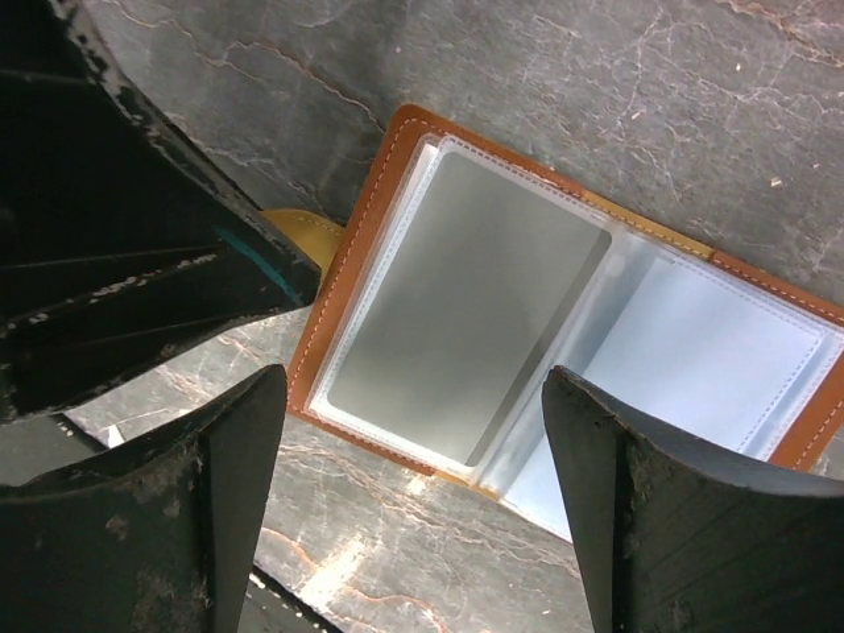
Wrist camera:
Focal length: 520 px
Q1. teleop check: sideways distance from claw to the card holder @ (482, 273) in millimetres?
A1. right 21

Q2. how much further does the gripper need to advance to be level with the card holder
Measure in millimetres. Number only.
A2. 26

